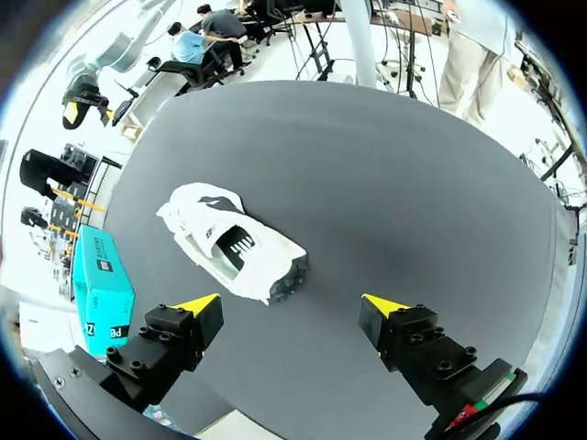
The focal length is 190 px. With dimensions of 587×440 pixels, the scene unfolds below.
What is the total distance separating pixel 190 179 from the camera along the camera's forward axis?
0.40 m

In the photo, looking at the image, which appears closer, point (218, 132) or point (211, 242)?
point (211, 242)

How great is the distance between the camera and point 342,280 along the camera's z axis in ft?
0.79

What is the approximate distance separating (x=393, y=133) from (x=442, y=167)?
0.325 feet

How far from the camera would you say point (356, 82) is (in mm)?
700

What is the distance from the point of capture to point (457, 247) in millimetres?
195

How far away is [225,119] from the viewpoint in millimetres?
417

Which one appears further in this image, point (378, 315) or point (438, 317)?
point (438, 317)

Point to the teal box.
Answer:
[102, 298]

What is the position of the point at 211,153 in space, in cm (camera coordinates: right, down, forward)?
(-18.3, -16.2, 39.4)

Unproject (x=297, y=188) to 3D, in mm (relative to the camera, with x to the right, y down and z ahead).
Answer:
(9, -56, 297)

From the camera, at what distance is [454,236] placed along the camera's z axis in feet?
0.66

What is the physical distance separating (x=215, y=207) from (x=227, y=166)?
0.15m

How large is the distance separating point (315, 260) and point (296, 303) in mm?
65

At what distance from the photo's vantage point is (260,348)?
0.810 ft

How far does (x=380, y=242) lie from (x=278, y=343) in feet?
0.66

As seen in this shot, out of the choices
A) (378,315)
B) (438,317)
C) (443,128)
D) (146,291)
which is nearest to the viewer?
(378,315)

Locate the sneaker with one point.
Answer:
(235, 248)

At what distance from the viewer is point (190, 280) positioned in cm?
32.2
